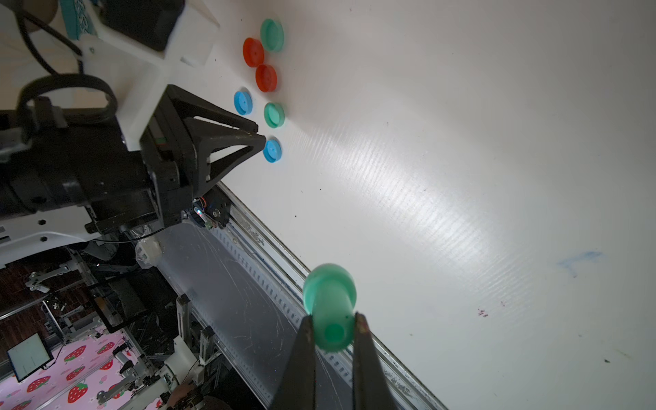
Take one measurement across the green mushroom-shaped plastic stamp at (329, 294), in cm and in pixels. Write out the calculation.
Physical size ≈ 4.1 cm
Opposite edges: (329, 263), (329, 352)
Size in pixels = 352 - 263 = 89 px
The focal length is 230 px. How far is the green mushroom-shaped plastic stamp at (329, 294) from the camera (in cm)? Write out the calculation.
Depth = focal length × physical size / size in pixels = 230 × 4.1 / 89 = 10.6 cm
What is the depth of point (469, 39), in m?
0.151
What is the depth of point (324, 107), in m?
0.223
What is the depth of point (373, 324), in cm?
29.1
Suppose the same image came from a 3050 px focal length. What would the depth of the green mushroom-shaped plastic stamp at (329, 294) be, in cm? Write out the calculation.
Depth = focal length × physical size / size in pixels = 3050 × 4.1 / 89 = 140.5 cm
